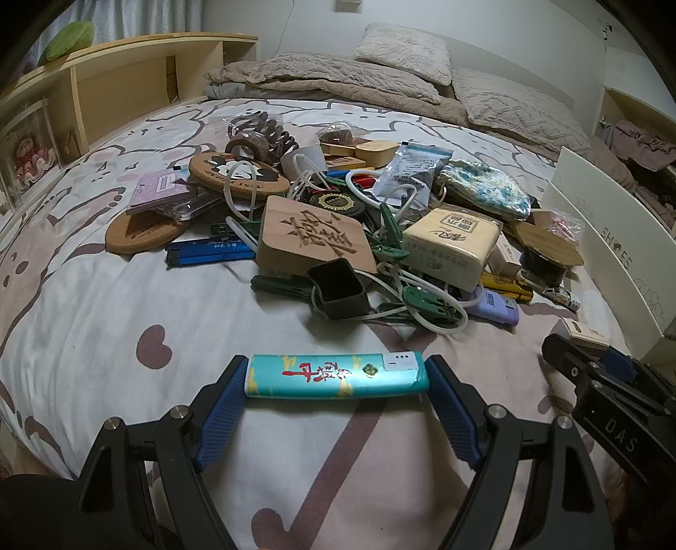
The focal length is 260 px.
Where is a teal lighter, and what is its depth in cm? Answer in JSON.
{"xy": [336, 375], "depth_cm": 10.6}
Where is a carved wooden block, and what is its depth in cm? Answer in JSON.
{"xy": [315, 235], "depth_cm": 15.8}
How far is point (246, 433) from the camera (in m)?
0.096
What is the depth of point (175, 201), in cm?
17.4
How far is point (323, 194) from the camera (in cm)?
21.9
